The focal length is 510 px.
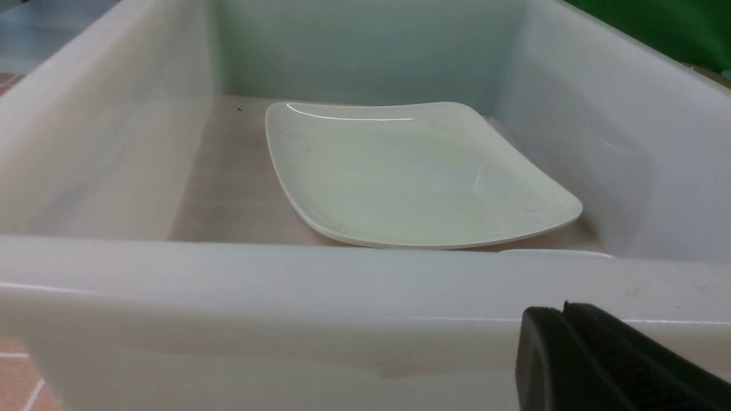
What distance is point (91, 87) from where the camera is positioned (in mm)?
249

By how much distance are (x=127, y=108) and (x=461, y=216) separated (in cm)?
26.7

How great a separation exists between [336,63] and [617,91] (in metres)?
0.294

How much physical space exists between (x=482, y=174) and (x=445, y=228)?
0.368 ft

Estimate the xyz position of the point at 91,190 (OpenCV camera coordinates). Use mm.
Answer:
(-133, -10, 249)

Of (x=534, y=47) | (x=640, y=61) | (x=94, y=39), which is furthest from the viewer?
(x=534, y=47)

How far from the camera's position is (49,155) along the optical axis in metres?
0.209

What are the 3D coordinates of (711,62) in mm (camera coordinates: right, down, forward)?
(434, -189, 654)

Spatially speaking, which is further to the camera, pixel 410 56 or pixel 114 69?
pixel 410 56

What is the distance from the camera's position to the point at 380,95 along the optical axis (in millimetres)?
601

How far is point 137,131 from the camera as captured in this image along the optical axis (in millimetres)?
313

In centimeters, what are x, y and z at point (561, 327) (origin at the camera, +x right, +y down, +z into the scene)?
(3.9, 2.3, 10.4)

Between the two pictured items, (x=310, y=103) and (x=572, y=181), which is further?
(x=310, y=103)

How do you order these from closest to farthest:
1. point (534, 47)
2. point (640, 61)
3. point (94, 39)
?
point (94, 39), point (640, 61), point (534, 47)

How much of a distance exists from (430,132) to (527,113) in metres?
0.105

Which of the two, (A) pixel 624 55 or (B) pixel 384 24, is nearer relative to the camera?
(A) pixel 624 55

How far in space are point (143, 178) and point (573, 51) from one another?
1.235ft

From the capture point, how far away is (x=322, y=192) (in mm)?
442

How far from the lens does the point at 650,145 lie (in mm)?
367

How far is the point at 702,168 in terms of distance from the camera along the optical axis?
0.321 meters

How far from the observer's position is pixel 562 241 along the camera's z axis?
0.428 m

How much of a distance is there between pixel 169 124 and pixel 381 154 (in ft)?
0.692

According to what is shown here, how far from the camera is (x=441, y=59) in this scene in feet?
1.906
